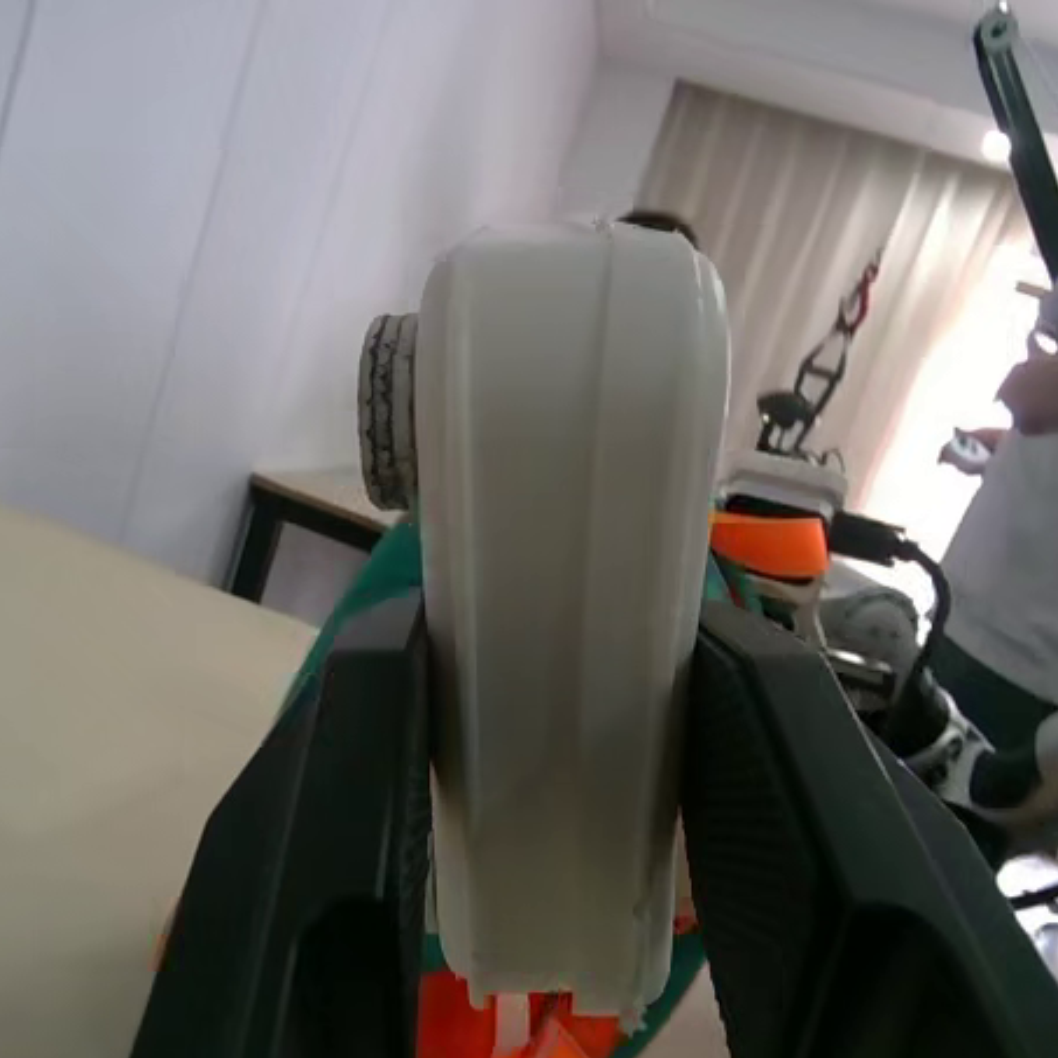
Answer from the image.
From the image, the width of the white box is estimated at 2.4 centimeters.
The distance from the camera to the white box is 8.1 centimeters.
